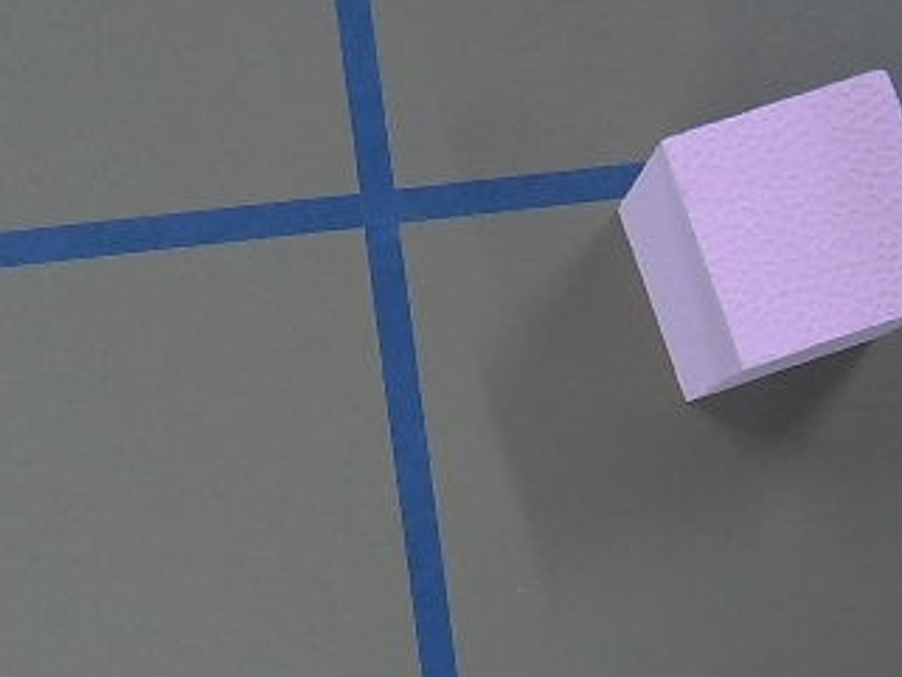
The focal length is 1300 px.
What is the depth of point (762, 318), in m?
0.311
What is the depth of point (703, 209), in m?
0.312
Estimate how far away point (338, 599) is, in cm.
36.4
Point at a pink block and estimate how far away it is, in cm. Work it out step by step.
Position in the image: (788, 234)
Opposite edges: (745, 114), (828, 350)
Size in the image = sqrt((828 - 745)**2 + (350 - 114)**2) = 250 px
Real size ~ 6.0 cm
Depth = focal length * real size / size in the image = 1300 * 6.0 / 250 = 31.2 cm
